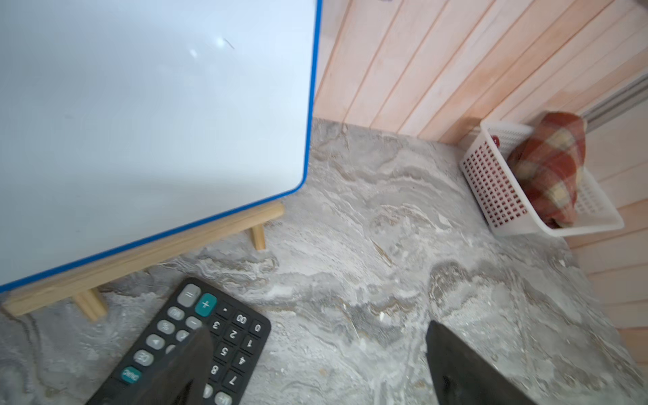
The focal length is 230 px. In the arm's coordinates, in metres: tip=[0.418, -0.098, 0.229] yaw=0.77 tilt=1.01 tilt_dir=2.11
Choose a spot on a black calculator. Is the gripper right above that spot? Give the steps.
Black calculator: pixel (199, 305)
Where the gripper would land: (260, 338)
Error right in the picture ≈ -0.070 m
Error up in the picture ≈ 0.031 m
Picture right, in the arm's axes = (cos(yaw), sin(yaw)) = (cos(0.77), sin(0.77)) = (0.718, 0.696)
Picture up, in the arm's axes = (-sin(yaw), cos(yaw)) = (-0.696, 0.718)
Move = error right × picture right + error up × picture up = -0.070 × (0.718, 0.696) + 0.031 × (-0.696, 0.718) = (-0.072, -0.026) m
Target = tip + move = (0.418, -0.098) + (-0.072, -0.026) = (0.346, -0.124) m
Distance to move = √((-0.072)² + (-0.026)²) = 0.077 m
Lined up (within 0.02 m)? 0.077 ≥ 0.02, so no
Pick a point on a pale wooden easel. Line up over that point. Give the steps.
Pale wooden easel: pixel (77, 283)
Where the gripper would land: (260, 338)
Error right in the picture ≈ -0.155 m
Error up in the picture ≈ 0.037 m
Picture right, in the arm's axes = (cos(yaw), sin(yaw)) = (cos(0.77), sin(0.77)) = (0.718, 0.696)
Picture up, in the arm's axes = (-sin(yaw), cos(yaw)) = (-0.696, 0.718)
Move = error right × picture right + error up × picture up = -0.155 × (0.718, 0.696) + 0.037 × (-0.696, 0.718) = (-0.137, -0.081) m
Target = tip + move = (0.418, -0.098) + (-0.137, -0.081) = (0.281, -0.179) m
Distance to move = √((-0.137)² + (-0.081)²) = 0.159 m
Lined up already (within 0.02 m)? 0.159 ≥ 0.02, so no
